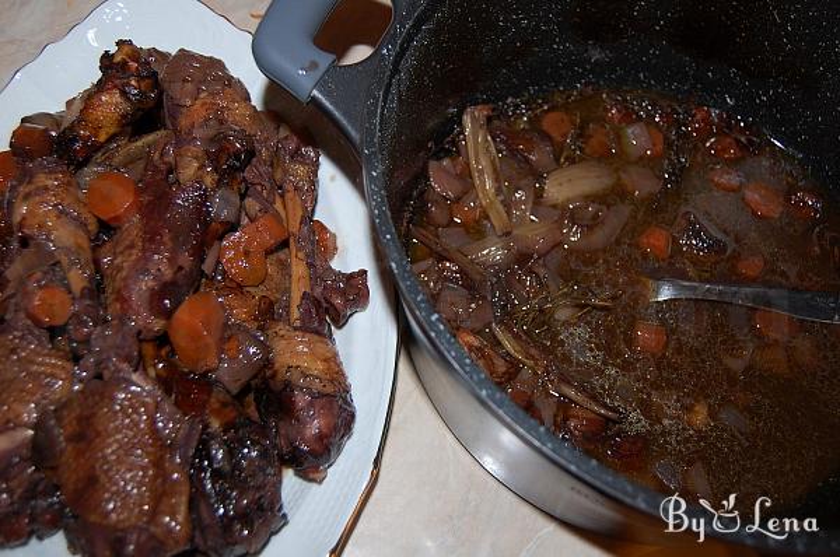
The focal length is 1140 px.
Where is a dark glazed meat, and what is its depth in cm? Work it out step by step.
Pixel: (156, 252)
Edge pixels: (140, 336), (161, 154)
Apparent size = √((161 - 140)² + (336 - 154)²) = 183 px
Physical size ≈ 8.2 cm
Distance from the camera = focal length · physical size / apparent size = 1140 · 8.2 / 183 = 51.1 cm
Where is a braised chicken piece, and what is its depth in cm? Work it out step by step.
Pixel: (307, 340)
Edge pixels: (293, 136), (310, 477)
Apparent size = √((310 - 293)² + (477 - 136)²) = 341 px
Physical size ≈ 15.2 cm
Distance from the camera = focal length · physical size / apparent size = 1140 · 15.2 / 341 = 50.8 cm
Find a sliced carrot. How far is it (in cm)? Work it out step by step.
Pixel: (198, 332)
Edge pixels: (196, 370), (199, 293)
Apparent size = √((199 - 196)² + (370 - 293)²) = 77 px
Physical size ≈ 3.4 cm
Distance from the camera = focal length · physical size / apparent size = 1140 · 3.4 / 77 = 50.3 cm
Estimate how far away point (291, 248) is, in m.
0.542
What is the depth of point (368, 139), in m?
0.452
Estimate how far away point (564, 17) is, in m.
0.600
